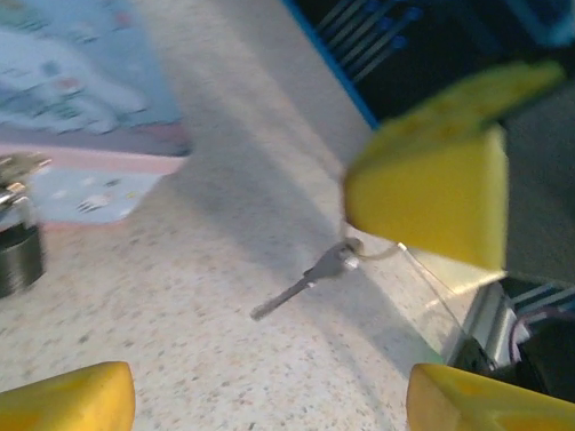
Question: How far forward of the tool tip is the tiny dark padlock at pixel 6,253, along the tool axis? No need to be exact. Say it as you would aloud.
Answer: Four inches.

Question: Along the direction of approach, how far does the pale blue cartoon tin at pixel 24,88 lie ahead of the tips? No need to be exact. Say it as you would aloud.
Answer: Five inches.

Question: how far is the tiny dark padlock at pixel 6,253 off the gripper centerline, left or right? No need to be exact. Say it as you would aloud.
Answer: Left by four inches.

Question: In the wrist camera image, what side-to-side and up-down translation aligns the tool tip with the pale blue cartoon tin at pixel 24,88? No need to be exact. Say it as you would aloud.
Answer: Left by four inches, then up by two inches.

